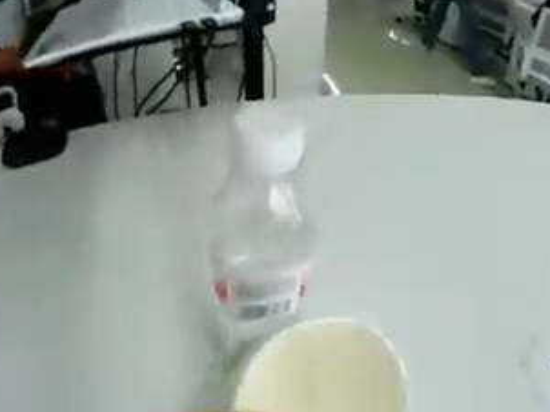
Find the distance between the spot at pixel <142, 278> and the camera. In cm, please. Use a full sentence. From where the picture was taken, the spot at pixel <142, 278> is about 30.9 cm away.
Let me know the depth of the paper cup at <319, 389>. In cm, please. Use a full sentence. The distance between the lens and the paper cup at <319, 389> is 12.4 cm.
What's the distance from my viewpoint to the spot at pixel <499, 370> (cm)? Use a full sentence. The spot at pixel <499, 370> sits 25.9 cm from the camera.
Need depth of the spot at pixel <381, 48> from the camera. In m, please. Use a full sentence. In this image, the depth of the spot at pixel <381, 48> is roughly 3.224 m.
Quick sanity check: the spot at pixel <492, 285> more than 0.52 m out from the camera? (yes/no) no
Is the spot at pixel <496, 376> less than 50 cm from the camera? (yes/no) yes
